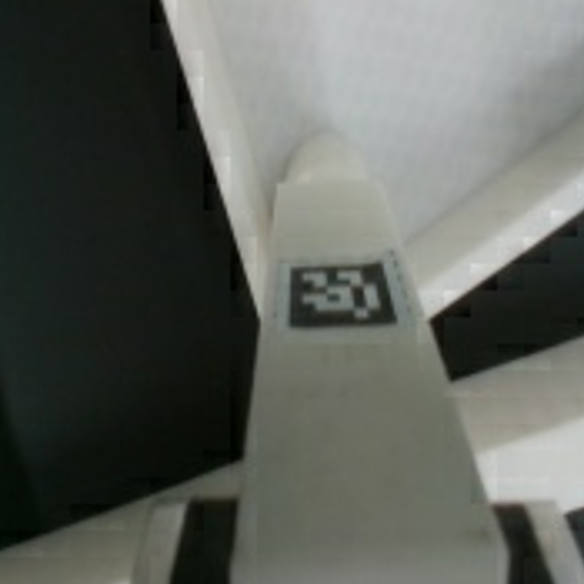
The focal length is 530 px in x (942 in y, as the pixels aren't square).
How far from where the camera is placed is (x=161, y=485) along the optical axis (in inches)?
8.75

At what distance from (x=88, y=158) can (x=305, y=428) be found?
14.9 centimetres

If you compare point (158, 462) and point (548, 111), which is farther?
point (158, 462)

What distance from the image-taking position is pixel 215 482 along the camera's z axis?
0.22 meters

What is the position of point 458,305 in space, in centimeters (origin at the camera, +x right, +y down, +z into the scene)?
(6.4, 0.3, 19.9)

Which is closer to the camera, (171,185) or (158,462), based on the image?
(171,185)

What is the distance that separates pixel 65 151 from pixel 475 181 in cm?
14.7

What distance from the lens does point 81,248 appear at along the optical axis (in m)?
0.20

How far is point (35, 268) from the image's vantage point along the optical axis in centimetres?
20.4

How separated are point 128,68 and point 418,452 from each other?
5.92 inches

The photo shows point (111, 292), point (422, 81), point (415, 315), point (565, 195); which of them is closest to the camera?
point (415, 315)

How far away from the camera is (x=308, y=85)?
179 millimetres

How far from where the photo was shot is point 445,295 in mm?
164

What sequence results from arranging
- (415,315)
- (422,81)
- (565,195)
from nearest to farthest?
(415,315), (565,195), (422,81)

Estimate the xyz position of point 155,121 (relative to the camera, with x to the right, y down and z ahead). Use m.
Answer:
(-0.049, -0.034, 0.190)

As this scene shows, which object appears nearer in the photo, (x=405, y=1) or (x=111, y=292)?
(x=405, y=1)

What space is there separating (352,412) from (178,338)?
5.68 inches

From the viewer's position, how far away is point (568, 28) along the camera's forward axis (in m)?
0.17

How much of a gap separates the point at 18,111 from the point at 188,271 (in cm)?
6.7

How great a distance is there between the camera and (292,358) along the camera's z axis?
82mm

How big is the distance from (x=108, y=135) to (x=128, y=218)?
18 millimetres

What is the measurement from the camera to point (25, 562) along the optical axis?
22.4 cm

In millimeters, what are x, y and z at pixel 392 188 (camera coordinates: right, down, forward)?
(36, -21, 186)
